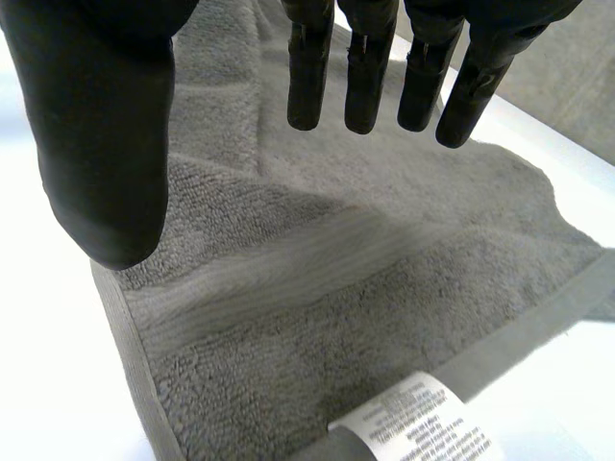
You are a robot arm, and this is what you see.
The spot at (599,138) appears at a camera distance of 58.3 centimeters.
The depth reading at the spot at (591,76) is 57.8 centimeters.
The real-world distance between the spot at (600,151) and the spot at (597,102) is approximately 7.5 centimeters.
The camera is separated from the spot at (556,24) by 60.3 centimeters.
